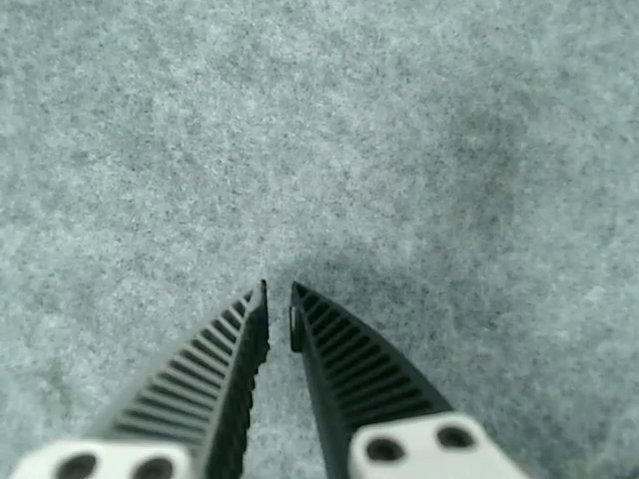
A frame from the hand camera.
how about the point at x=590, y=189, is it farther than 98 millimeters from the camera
Yep
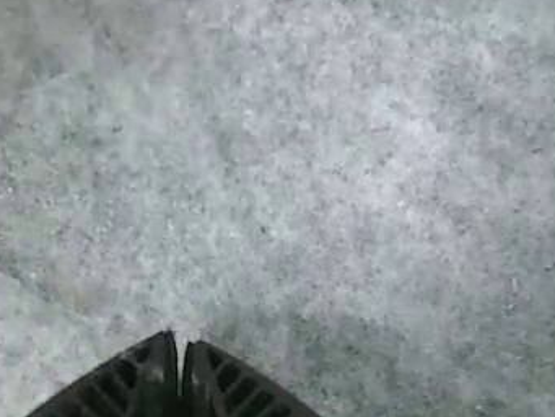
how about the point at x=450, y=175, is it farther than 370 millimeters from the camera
Nope
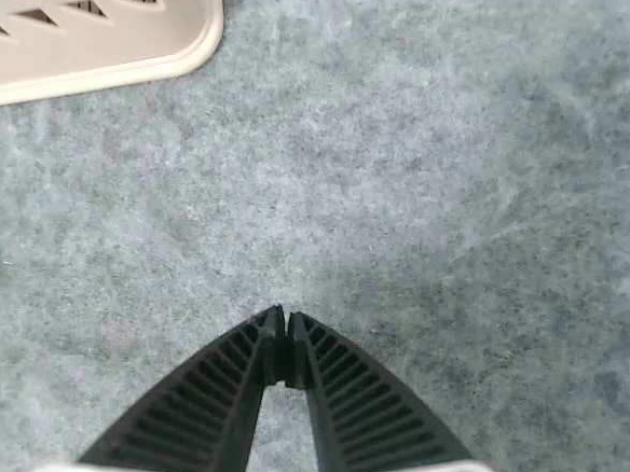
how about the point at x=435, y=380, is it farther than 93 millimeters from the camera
Yep
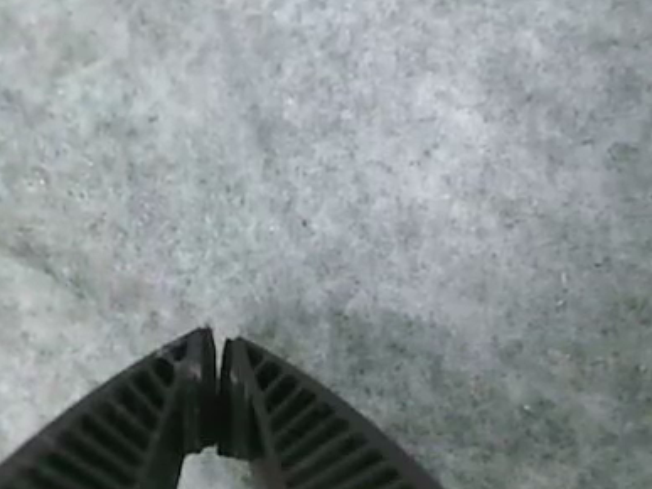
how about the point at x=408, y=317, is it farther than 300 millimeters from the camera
Nope
